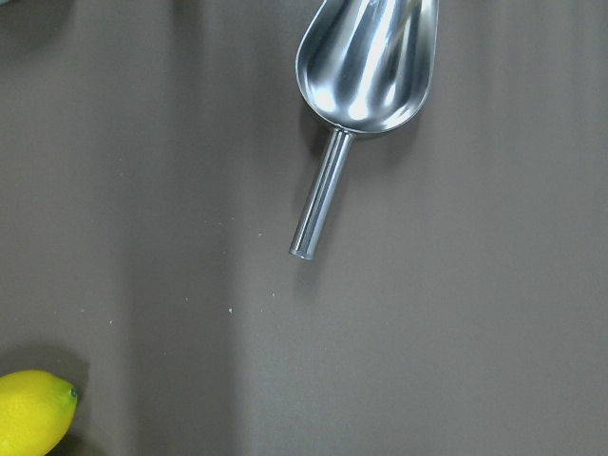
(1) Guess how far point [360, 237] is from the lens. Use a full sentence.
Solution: The distance between the lens and point [360, 237] is 0.364 metres.
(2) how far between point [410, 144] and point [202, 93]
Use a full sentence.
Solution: As the crow flies, point [410, 144] to point [202, 93] is 0.175 metres.
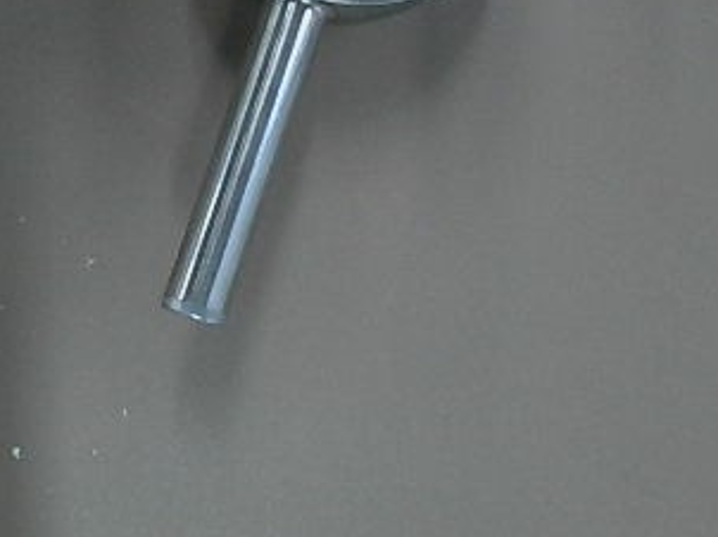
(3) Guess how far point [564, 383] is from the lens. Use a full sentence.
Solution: The distance between the lens and point [564, 383] is 0.378 metres.
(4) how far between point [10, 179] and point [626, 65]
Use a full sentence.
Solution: As the crow flies, point [10, 179] to point [626, 65] is 0.206 metres.
